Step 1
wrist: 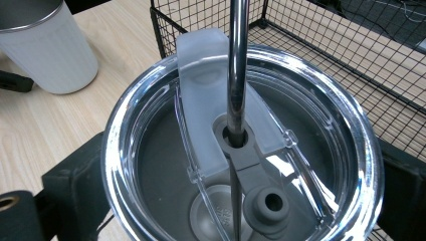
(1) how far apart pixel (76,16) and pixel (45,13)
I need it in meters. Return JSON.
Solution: {"value_m": 0.17}
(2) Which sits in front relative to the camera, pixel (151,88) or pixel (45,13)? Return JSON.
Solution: {"value": "pixel (151,88)"}
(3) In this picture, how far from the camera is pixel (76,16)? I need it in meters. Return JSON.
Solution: {"value_m": 0.40}
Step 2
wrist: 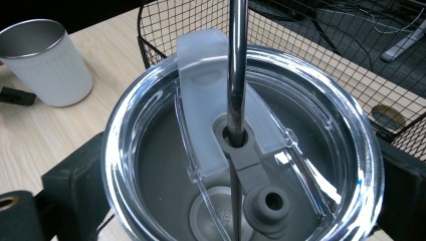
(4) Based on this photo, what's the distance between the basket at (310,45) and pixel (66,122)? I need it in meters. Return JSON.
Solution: {"value_m": 0.47}
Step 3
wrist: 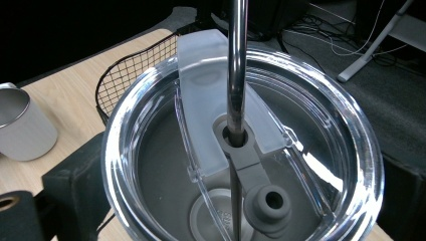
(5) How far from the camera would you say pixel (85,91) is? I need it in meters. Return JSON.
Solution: {"value_m": 0.48}
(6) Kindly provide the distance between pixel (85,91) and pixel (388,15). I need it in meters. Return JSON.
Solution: {"value_m": 1.92}
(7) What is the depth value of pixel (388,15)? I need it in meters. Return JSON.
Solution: {"value_m": 1.50}
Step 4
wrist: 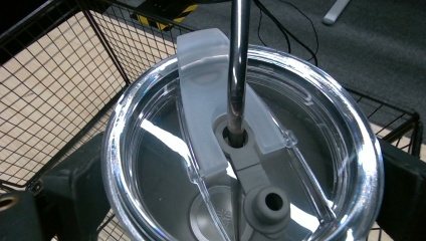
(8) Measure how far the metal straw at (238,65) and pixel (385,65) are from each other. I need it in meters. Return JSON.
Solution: {"value_m": 1.44}
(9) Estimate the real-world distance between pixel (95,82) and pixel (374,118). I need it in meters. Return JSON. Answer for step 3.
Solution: {"value_m": 1.51}
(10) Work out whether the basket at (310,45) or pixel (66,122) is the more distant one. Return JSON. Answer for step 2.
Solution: {"value": "basket at (310,45)"}
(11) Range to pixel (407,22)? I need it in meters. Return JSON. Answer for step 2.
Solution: {"value_m": 1.56}
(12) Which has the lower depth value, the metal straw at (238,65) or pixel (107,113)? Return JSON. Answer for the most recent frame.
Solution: {"value": "metal straw at (238,65)"}
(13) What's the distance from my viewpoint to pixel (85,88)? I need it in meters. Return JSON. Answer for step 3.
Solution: {"value_m": 0.49}
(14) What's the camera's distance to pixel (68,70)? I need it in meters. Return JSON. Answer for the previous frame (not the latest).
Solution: {"value_m": 0.52}
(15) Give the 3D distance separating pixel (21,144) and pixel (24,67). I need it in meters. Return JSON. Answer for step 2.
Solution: {"value_m": 0.11}
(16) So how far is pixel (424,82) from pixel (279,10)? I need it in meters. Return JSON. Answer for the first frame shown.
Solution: {"value_m": 0.25}
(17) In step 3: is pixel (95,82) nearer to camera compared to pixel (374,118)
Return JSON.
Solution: {"value": true}
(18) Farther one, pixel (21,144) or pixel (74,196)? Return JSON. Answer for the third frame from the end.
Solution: {"value": "pixel (21,144)"}
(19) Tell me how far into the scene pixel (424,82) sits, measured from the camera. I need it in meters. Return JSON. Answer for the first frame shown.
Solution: {"value_m": 0.30}
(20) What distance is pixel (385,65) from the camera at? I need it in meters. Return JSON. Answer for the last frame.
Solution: {"value_m": 1.14}
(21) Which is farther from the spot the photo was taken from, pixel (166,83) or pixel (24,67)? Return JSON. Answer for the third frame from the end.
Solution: {"value": "pixel (24,67)"}
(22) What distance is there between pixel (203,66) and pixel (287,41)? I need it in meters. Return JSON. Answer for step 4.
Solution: {"value_m": 1.31}
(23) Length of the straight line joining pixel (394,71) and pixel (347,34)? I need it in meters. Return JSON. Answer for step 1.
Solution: {"value_m": 0.10}
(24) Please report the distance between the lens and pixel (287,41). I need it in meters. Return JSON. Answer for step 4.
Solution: {"value_m": 1.25}
